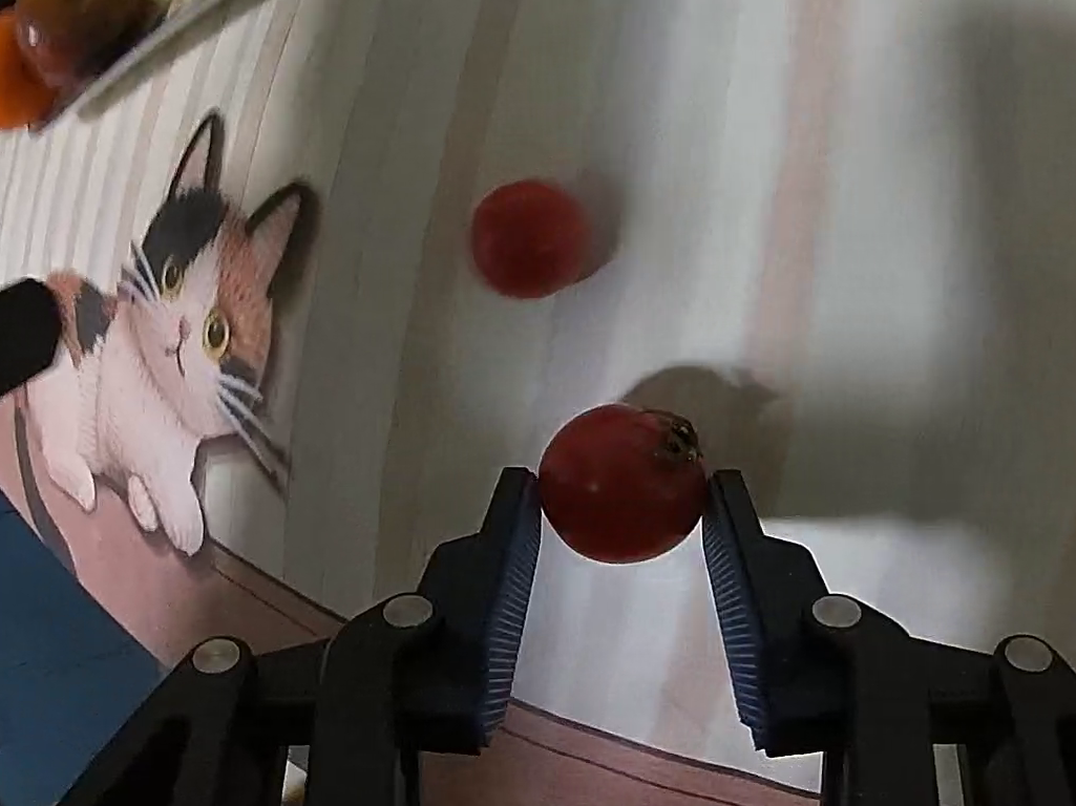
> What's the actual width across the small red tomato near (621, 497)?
It's about 0.031 metres across.
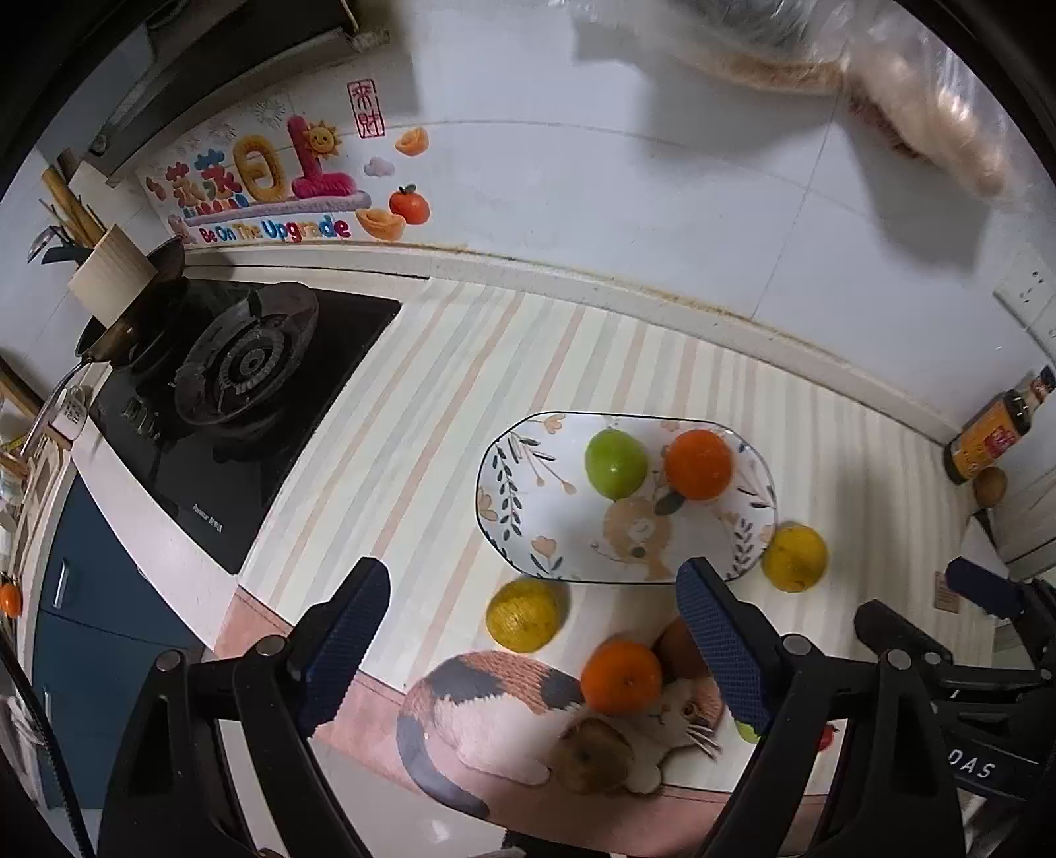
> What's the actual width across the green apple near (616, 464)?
It's about 0.058 metres across.
